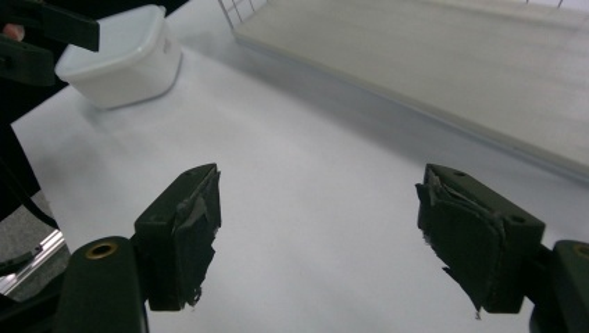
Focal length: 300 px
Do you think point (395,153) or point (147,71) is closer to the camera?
point (395,153)
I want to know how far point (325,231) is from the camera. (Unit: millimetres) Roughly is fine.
~227 mm
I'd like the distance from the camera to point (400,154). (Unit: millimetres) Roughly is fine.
~246 mm
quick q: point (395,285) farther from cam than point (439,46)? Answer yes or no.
no
